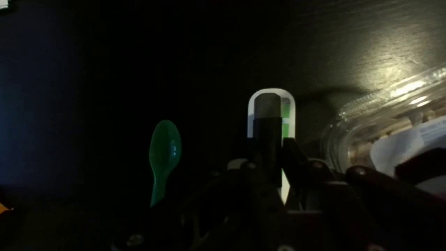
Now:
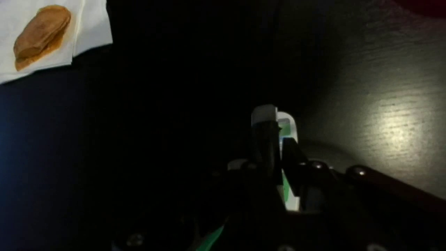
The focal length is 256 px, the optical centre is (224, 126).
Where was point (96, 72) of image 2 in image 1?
[32, 15]
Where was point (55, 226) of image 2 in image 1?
[8, 163]
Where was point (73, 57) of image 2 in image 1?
[9, 0]
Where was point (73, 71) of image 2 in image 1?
[10, 17]
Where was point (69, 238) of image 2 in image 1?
[22, 173]
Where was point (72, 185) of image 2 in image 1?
[20, 127]
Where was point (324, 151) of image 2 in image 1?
[245, 77]
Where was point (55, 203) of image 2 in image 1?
[7, 144]
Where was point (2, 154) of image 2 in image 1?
out of view
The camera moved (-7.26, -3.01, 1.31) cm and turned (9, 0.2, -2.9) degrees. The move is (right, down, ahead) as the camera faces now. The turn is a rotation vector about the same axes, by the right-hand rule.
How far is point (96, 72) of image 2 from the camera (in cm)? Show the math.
Same point in image 1: (32, 15)
Lens distortion: small
Corrected for the turn = (32, 15) rotated by (-9, -0.2, 2.9) degrees = (46, 51)
Parallax in x = 46 − 96 = -50 px
Pixels from centre = 46 − 224 = -178 px
Depth = (focal length × move right − pixels from centre × move ahead) ÷ parallax = (256 × (-7.26) − (-178) × 1.31) ÷ (-50) = (-1858.56 − (-233.18)) ÷ (-50) = -1625.38 ÷ (-50) = 32.5 cm
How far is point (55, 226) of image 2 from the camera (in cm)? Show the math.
Same point in image 1: (8, 163)
Lens distortion: small
Corrected for the turn = (8, 163) rotated by (-9, -0.2, 2.9) degrees = (-3, 194)
Parallax in x = -3 − 55 = -58 px
Pixels from centre = -3 − 224 = -227 px
Depth = (focal length × move right − pixels from centre × move ahead) ÷ parallax = (256 × (-7.26) − (-227) × 1.31) ÷ (-58) = (-1858.56 − (-297.37)) ÷ (-58) = -1561.19 ÷ (-58) = 26.9 cm
